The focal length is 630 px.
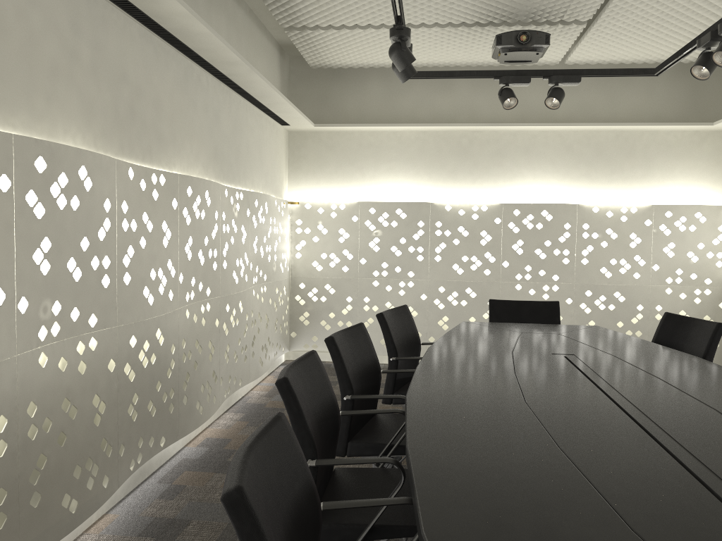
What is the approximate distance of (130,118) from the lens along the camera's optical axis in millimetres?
2635

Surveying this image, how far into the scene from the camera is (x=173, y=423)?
3.02 metres

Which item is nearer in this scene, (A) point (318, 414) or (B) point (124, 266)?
(A) point (318, 414)

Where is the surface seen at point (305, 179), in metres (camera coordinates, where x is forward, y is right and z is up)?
(5.48, -0.49, 0.79)

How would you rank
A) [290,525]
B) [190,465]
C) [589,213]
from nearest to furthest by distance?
[290,525], [190,465], [589,213]

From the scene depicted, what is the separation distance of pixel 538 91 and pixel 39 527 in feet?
15.4

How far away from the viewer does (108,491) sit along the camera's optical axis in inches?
94.1

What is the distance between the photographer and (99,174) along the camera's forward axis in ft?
7.44

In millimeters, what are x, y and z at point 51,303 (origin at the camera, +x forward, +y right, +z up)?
(2039, -1008, -107)

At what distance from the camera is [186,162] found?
324 centimetres

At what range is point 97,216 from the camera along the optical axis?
7.47 feet

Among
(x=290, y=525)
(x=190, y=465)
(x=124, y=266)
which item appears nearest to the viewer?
(x=290, y=525)

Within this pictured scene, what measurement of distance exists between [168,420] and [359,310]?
258 centimetres

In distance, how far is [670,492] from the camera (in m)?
1.18

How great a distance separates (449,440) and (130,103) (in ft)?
6.55

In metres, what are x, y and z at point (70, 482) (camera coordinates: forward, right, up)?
(2.13, -0.99, -0.72)

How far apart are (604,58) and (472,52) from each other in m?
1.03

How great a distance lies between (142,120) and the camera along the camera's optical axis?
2.75m

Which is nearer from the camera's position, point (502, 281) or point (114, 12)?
point (114, 12)

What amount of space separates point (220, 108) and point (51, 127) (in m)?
1.72

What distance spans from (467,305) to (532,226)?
867 mm

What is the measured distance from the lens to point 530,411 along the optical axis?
171 cm

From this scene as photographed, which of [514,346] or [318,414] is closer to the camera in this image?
[318,414]
